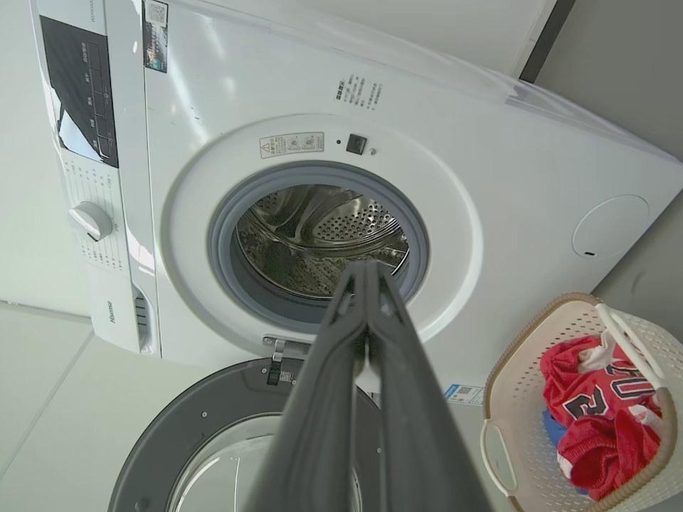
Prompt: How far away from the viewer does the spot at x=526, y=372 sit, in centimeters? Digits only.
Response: 58.2

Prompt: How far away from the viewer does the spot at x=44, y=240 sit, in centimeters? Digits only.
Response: 132.0

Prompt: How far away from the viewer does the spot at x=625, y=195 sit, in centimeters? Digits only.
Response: 45.0

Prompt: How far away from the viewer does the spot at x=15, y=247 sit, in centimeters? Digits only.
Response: 135.7

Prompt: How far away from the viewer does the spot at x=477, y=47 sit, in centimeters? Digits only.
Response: 85.7

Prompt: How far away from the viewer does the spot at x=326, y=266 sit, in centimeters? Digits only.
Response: 96.3

